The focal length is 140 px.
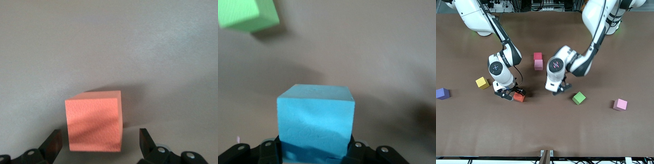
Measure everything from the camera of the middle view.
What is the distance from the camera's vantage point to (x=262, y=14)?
0.184 m

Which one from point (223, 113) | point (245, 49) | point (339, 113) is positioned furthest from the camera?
point (223, 113)

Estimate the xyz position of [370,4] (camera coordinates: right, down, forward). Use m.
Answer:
(0.068, -0.122, 0.218)

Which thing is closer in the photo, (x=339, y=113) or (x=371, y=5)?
(x=339, y=113)

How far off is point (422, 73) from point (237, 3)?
0.293 meters

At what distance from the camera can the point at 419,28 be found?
220 mm

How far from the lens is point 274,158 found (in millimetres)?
88

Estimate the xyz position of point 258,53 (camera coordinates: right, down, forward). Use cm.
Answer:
(-12.2, -5.1, 24.7)

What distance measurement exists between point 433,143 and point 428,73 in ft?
0.431

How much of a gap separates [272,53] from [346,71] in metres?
0.132

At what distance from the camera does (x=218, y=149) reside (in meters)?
0.293

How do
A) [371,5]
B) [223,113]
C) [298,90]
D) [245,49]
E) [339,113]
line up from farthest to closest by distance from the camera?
[223,113] → [245,49] → [371,5] → [298,90] → [339,113]

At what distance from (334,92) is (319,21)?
150 mm

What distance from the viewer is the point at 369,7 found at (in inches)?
8.62

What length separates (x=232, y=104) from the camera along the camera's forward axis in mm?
270

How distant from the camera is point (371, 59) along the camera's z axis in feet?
0.769

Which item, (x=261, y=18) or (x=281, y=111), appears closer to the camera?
(x=281, y=111)

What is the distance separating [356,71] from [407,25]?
106 mm

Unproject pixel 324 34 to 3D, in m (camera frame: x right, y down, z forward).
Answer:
(-0.004, -0.080, 0.232)

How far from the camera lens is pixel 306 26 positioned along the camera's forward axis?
0.760ft

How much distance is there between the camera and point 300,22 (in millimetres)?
231

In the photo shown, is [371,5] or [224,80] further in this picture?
[224,80]

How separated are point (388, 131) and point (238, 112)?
293 mm
